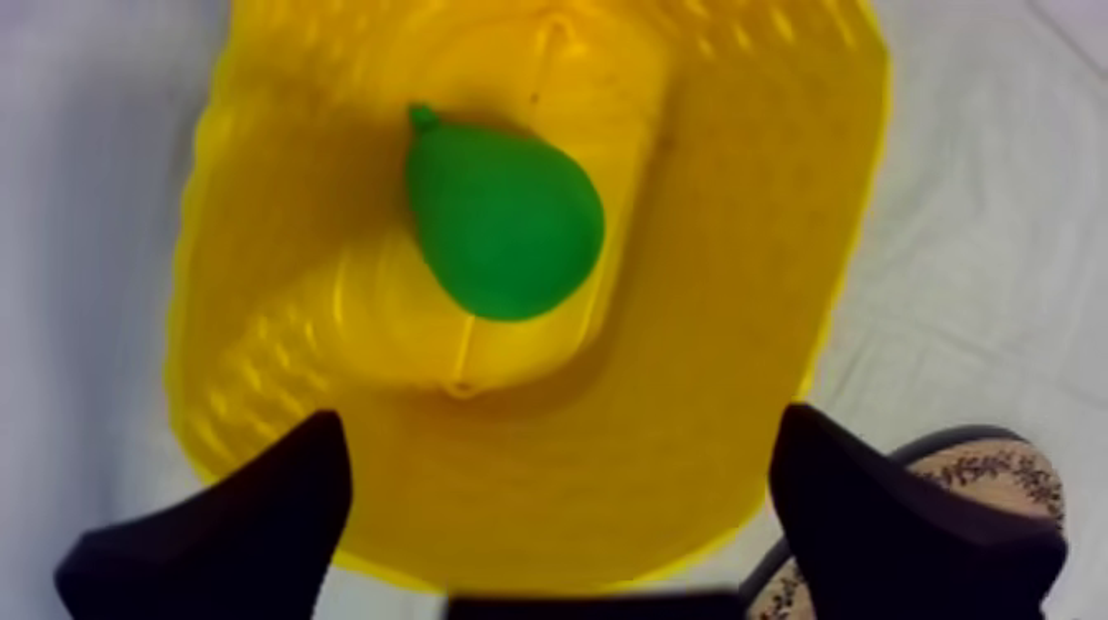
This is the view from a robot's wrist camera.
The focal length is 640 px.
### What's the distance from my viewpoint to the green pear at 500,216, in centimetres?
20.5

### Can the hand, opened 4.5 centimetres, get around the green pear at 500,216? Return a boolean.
false

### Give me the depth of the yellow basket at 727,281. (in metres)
0.229

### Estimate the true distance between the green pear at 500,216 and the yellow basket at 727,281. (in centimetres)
8.7

